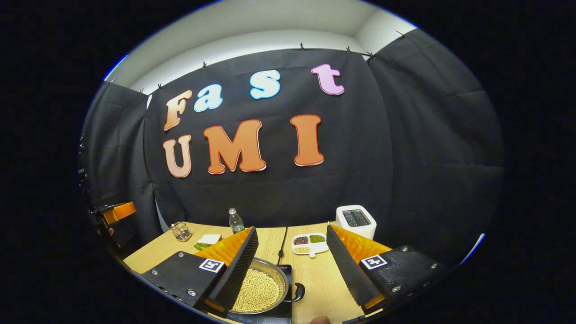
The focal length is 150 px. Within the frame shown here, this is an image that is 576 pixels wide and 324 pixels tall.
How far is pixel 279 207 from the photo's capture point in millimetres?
778

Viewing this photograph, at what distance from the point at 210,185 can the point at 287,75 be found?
2.702 feet

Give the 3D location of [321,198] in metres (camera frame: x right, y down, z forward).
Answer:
(0.191, 0.133, 0.754)

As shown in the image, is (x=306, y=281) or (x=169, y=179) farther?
(x=169, y=179)

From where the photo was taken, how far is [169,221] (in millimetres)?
814

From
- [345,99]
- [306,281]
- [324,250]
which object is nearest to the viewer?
[306,281]

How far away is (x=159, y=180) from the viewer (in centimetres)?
75.4

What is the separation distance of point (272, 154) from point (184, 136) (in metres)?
0.566

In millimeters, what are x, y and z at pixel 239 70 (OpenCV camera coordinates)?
(-262, -696, 621)

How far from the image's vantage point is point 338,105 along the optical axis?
64.8 cm

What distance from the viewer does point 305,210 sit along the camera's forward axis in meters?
0.773

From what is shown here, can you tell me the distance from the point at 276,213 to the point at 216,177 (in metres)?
0.407

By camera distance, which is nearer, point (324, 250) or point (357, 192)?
point (324, 250)

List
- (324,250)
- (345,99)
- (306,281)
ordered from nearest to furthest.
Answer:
(306,281), (324,250), (345,99)

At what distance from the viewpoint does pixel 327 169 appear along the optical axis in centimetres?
72.1

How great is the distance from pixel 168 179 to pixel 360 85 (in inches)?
53.74

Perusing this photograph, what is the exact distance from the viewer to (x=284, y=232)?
0.685 m

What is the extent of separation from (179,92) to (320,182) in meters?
1.119

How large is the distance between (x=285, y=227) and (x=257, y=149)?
476mm

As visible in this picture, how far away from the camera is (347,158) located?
2.307ft

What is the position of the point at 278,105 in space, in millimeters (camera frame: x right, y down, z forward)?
(-29, -398, 657)

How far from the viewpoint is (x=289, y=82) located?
63.0 centimetres
